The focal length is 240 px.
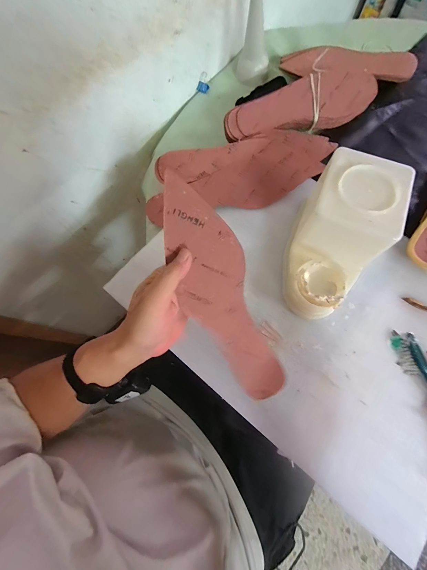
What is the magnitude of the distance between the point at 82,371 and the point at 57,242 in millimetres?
377

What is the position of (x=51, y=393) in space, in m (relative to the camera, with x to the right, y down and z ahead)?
(-0.230, 0.154, 0.338)

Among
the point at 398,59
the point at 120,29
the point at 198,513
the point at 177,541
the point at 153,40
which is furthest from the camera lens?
the point at 398,59

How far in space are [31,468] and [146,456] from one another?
136 mm

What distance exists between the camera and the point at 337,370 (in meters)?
0.320

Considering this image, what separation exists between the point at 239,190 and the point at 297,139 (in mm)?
131

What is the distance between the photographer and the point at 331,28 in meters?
0.537

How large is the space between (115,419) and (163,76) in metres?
0.641

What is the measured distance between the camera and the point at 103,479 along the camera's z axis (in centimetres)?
29.6

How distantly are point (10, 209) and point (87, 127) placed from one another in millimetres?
196

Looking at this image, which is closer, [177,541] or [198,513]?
[177,541]

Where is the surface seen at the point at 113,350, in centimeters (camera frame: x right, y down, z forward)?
(-10.7, 7.0, 25.3)

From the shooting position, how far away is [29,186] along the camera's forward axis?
41.1 centimetres

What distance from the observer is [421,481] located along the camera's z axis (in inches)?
11.22

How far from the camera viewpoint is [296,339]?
0.335 meters

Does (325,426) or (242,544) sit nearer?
(325,426)

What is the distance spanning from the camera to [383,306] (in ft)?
1.142

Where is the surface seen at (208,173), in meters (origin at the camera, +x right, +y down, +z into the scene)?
(-0.008, -0.194, 0.415)

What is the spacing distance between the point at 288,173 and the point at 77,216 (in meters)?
0.446

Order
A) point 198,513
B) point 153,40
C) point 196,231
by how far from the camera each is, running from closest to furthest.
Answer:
1. point 196,231
2. point 198,513
3. point 153,40

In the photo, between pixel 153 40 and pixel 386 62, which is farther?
pixel 386 62

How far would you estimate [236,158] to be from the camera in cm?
40.7

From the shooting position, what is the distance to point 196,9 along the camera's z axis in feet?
1.385
